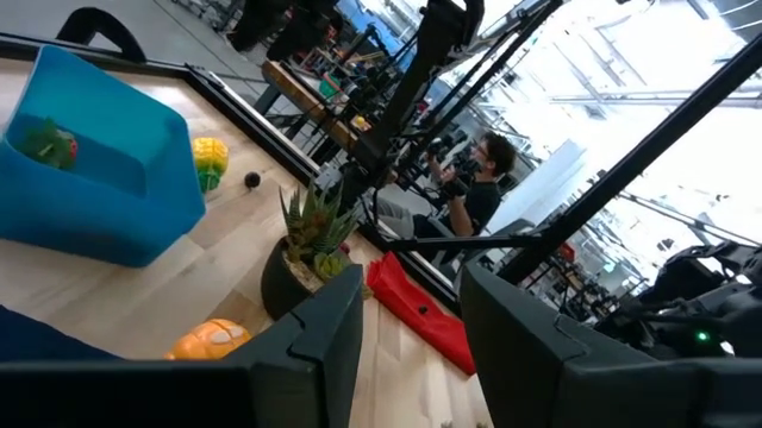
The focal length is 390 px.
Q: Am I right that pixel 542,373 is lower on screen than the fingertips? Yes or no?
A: yes
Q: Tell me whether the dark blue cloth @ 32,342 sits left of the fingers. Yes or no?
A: yes
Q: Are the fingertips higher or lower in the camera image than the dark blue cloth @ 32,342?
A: higher
